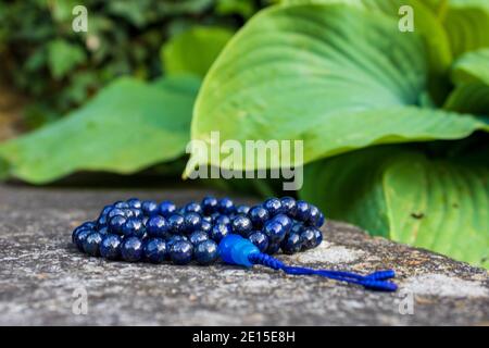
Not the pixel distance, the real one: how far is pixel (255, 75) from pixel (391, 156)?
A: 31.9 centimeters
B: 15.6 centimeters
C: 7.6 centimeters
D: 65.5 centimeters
C

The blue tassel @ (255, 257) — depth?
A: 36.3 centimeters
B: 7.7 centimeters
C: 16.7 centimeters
A

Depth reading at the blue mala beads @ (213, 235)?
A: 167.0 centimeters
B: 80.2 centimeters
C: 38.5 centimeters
C

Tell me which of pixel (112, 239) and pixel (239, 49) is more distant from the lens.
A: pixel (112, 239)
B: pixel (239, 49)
B

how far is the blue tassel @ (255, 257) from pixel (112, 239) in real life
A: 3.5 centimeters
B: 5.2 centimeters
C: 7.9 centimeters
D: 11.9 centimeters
B

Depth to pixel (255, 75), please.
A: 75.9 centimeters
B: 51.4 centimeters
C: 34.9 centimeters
B

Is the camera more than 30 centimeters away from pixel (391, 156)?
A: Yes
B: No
A

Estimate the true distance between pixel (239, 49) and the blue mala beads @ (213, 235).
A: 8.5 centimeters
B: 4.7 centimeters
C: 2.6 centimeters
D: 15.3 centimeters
D

